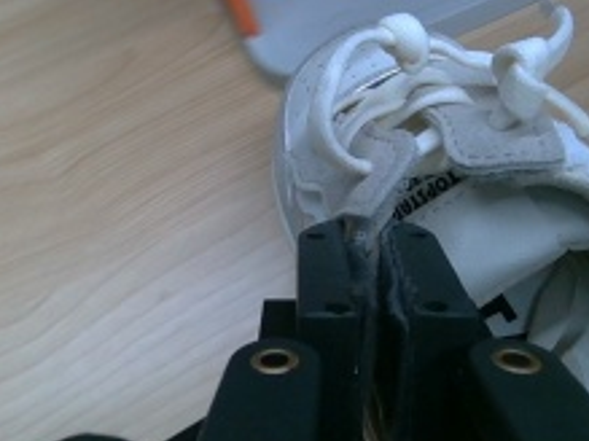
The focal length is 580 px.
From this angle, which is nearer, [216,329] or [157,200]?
[216,329]

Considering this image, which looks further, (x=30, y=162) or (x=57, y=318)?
(x=30, y=162)

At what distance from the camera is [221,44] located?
0.255 m

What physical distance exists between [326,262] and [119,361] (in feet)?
0.416

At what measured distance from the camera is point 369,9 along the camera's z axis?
244mm

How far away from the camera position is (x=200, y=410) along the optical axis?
7.24 inches

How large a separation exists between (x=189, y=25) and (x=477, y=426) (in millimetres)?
234

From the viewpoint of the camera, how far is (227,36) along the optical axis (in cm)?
25.7

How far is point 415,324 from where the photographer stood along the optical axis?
77 millimetres

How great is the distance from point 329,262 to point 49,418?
5.51 inches

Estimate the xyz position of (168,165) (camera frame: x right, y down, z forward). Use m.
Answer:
(-0.049, -0.021, 0.228)

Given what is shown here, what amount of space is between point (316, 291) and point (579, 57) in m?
0.201

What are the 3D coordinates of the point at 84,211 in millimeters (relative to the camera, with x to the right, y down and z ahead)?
(-80, -3, 222)

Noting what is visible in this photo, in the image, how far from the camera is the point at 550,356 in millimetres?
72

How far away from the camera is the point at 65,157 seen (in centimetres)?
23.5

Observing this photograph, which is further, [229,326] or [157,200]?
[157,200]

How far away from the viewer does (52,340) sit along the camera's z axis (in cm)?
20.0
